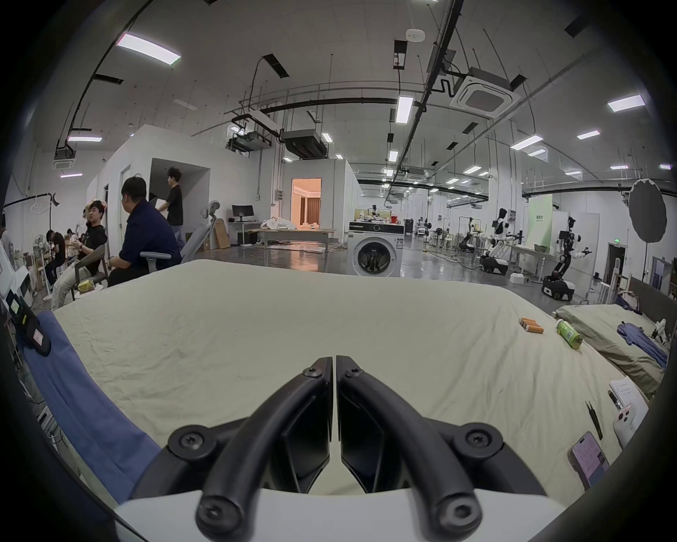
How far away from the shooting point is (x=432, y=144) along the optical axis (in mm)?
7092

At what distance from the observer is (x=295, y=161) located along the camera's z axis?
21.359 ft

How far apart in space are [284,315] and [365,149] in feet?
30.54

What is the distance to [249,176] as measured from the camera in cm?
595.9

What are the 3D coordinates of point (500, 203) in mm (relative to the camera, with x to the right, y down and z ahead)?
(5317, -2240, 4929)

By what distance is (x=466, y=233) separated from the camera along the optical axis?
6.82 m

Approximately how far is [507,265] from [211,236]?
7612 millimetres

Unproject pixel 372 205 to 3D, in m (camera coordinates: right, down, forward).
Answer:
(1.327, -2.583, 7.494)

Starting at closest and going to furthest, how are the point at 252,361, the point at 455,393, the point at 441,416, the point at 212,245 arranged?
the point at 441,416
the point at 455,393
the point at 252,361
the point at 212,245

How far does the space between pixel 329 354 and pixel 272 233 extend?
198.6 cm

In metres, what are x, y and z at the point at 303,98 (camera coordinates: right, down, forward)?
(-1.156, -5.630, 4.870)

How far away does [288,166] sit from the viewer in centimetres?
657.8

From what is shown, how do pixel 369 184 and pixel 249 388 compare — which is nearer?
pixel 249 388

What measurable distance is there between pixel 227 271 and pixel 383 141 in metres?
9.10

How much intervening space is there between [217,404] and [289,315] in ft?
1.12

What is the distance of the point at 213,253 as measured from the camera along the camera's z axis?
14.722 ft

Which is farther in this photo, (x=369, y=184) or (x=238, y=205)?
(x=369, y=184)

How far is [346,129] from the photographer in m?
7.24

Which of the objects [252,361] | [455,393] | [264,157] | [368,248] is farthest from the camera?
[264,157]

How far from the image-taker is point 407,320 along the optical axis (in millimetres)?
560

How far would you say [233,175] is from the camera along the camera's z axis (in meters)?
5.31

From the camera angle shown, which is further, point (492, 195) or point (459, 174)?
point (459, 174)

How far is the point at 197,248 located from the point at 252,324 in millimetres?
1296
